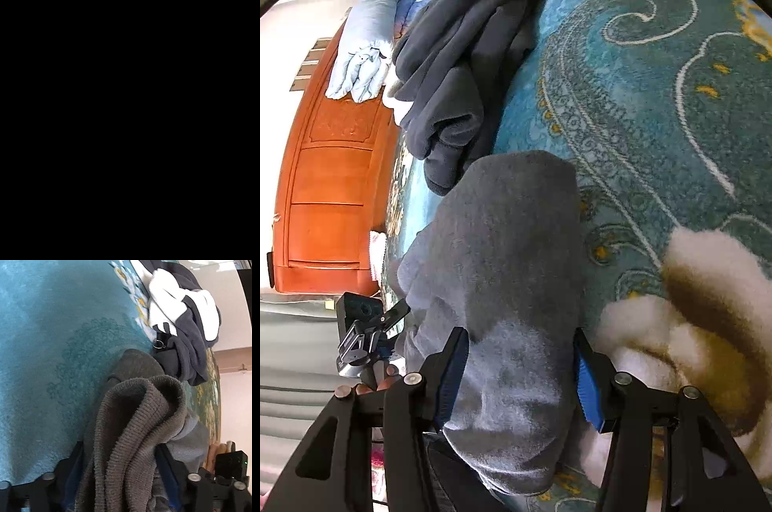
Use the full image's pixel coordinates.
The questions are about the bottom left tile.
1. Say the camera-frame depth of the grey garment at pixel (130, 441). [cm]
8.5 cm.
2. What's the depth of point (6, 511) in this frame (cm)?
3.8 cm.
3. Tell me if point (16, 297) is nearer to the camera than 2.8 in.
No.
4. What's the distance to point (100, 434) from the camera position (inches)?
3.6 in.
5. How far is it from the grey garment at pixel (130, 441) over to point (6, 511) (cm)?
7.5 cm.
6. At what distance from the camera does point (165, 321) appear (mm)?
248 mm.
